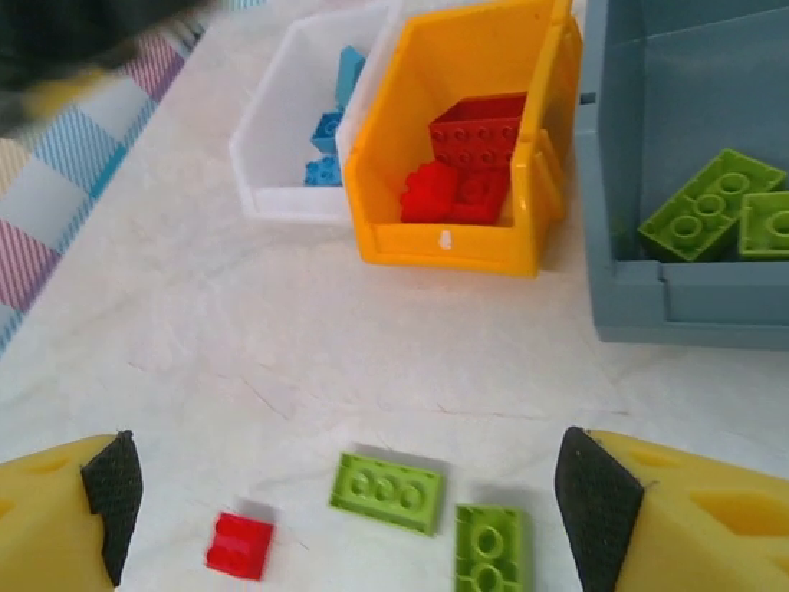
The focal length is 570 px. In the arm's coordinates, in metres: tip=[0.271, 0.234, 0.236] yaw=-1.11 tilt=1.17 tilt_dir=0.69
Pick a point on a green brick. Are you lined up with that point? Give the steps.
Green brick: pixel (397, 495)
Spot straight below the gripper: below the image
Offset right in the image ~ -0.086 m
Offset up in the image ~ 0.052 m
Image right, in the arm's axes = (cos(yaw), sin(yaw)) = (cos(-1.11), sin(-1.11)) = (0.445, -0.896)
Image up, in the arm's axes = (-sin(yaw), cos(yaw)) = (0.896, 0.445)
Move = offset right * image right + offset up * image up = -0.086 * (0.445, -0.896) + 0.052 * (0.896, 0.445) = (0.008, 0.100) m
Goal = tip + move = (0.271, 0.234) + (0.008, 0.100) = (0.279, 0.334) m
Length of the move = sqrt(0.008**2 + 0.100**2) = 0.100 m
Lined up (within 0.02 m)? 0.100 >= 0.02, so no
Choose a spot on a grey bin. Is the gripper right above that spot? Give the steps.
Grey bin: pixel (694, 63)
Spot straight below the gripper: below the image
Offset right in the image ~ 0.142 m
Offset up in the image ~ 0.282 m
Image right, in the arm's axes = (cos(yaw), sin(yaw)) = (cos(-1.11), sin(-1.11)) = (0.445, -0.896)
Image up, in the arm's axes = (-sin(yaw), cos(yaw)) = (0.896, 0.445)
Move = offset right * image right + offset up * image up = 0.142 * (0.445, -0.896) + 0.282 * (0.896, 0.445) = (0.316, -0.002) m
Goal = tip + move = (0.271, 0.234) + (0.316, -0.002) = (0.587, 0.232) m
Length of the move = sqrt(0.316**2 + (-0.002)**2) = 0.316 m
Lined up (within 0.02 m)? 0.316 >= 0.02, so no
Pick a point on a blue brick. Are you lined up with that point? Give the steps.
Blue brick: pixel (349, 61)
Spot straight below the gripper: below the image
Offset right in the image ~ -0.084 m
Offset up in the image ~ 0.393 m
Image right, in the arm's axes = (cos(yaw), sin(yaw)) = (cos(-1.11), sin(-1.11)) = (0.445, -0.896)
Image up, in the arm's axes = (-sin(yaw), cos(yaw)) = (0.896, 0.445)
Move = offset right * image right + offset up * image up = -0.084 * (0.445, -0.896) + 0.393 * (0.896, 0.445) = (0.315, 0.250) m
Goal = tip + move = (0.271, 0.234) + (0.315, 0.250) = (0.586, 0.484) m
Length of the move = sqrt(0.315**2 + 0.250**2) = 0.402 m
Lined up (within 0.02 m)? 0.402 >= 0.02, so no
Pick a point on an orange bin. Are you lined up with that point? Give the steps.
Orange bin: pixel (515, 45)
Spot straight below the gripper: below the image
Offset right in the image ~ 0.044 m
Offset up in the image ~ 0.319 m
Image right, in the arm's axes = (cos(yaw), sin(yaw)) = (cos(-1.11), sin(-1.11)) = (0.445, -0.896)
Image up, in the arm's axes = (-sin(yaw), cos(yaw)) = (0.896, 0.445)
Move = offset right * image right + offset up * image up = 0.044 * (0.445, -0.896) + 0.319 * (0.896, 0.445) = (0.305, 0.103) m
Goal = tip + move = (0.271, 0.234) + (0.305, 0.103) = (0.576, 0.337) m
Length of the move = sqrt(0.305**2 + 0.103**2) = 0.322 m
Lined up (within 0.02 m)? 0.322 >= 0.02, so no
